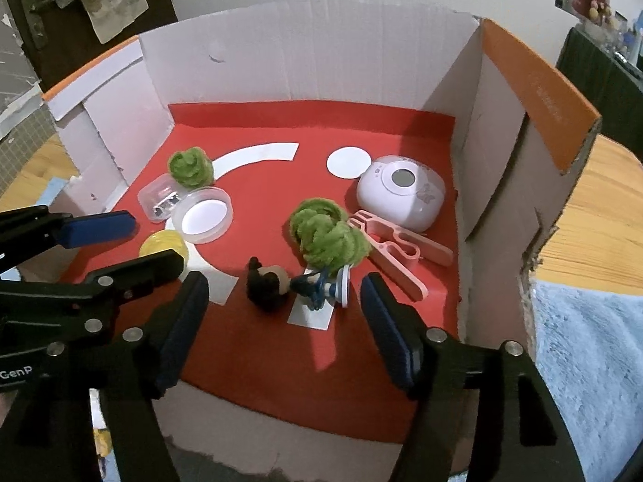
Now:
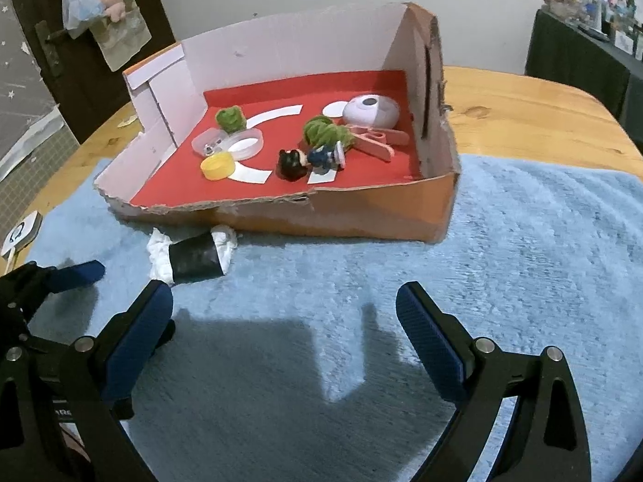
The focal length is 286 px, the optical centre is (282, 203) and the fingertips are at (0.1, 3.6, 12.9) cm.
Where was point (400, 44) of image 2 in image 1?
[457, 77]
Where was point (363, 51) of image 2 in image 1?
[400, 78]
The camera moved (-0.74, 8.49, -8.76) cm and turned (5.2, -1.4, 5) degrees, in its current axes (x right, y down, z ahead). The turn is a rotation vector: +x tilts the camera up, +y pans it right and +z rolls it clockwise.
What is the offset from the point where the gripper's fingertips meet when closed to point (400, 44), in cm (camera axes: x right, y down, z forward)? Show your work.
Match in image 1: (457, 77)
Lens distortion: significant, but it mostly cancels in the depth
With the camera's turn undone = (457, 77) rotated by (-5.2, 1.4, -5) degrees = (450, 91)
Parallax in x = 450 - 400 = 50 px
Pixels from centre = 450 - 282 = 168 px
Depth = (focal length · move right - pixels from centre · move ahead) / parallax = (286 · (-0.74) - 168 · (-8.76)) / 50 = (-211.64 - (-1471.68)) / 50 = 1260.04 / 50 = 25.2 cm
Right of the camera ≈ 12.6 cm
Down from the camera ≈ -17.0 cm
From the fingertips = (right, down, depth) - fingertips = (12.6, -17.0, 25.2) - (0.1, 3.6, 12.9) = (12.5, -20.6, 12.3) cm
Between the fingers? no
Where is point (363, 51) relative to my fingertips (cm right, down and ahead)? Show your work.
Match in image 1: (400, 78)
Lens distortion: too large to triangulate
Depth by eye ≈ 26.6 cm
Right of the camera ≈ 8.7 cm
Down from the camera ≈ -16.3 cm
From the fingertips = (right, down, depth) - fingertips = (8.7, -16.3, 26.6) - (0.1, 3.6, 12.9) = (8.6, -19.9, 13.7) cm
Between the fingers? no
